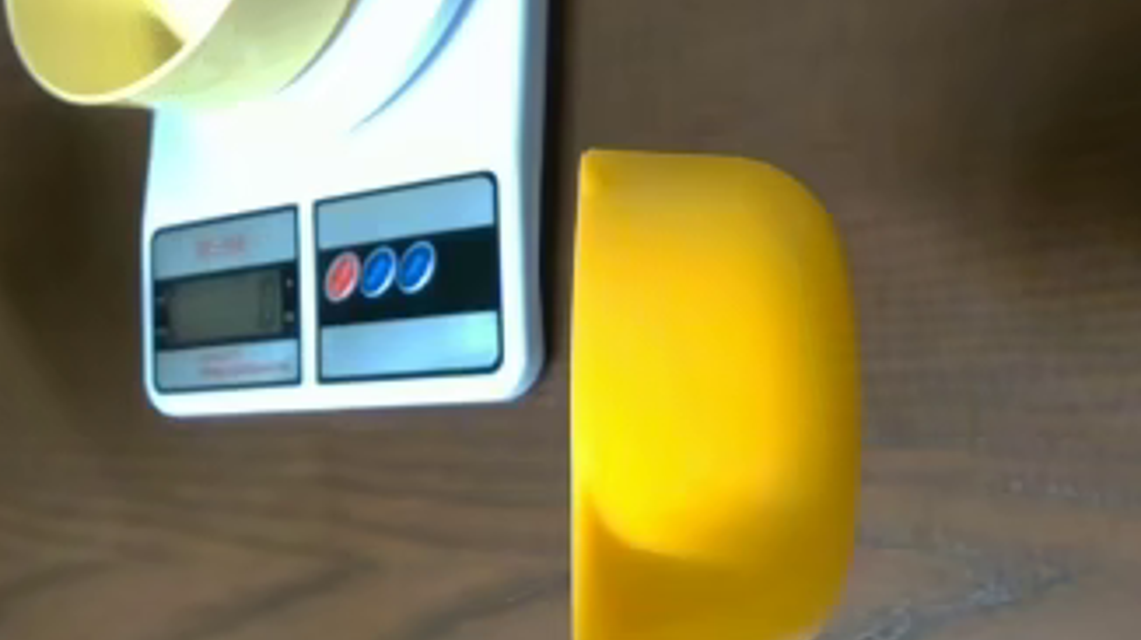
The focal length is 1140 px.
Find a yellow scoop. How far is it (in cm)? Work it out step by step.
Pixel: (719, 347)
Opposite edges: (572, 449), (859, 449)
Size in pixels = 859 - 572 = 287 px
True size ≈ 2.7 cm
Depth = focal length · true size / size in pixels = 1140 · 2.7 / 287 = 10.7 cm
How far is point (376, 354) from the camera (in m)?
0.330
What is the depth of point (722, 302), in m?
0.102
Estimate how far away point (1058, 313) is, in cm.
25.0
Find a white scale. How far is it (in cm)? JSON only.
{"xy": [344, 197], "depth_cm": 33.8}
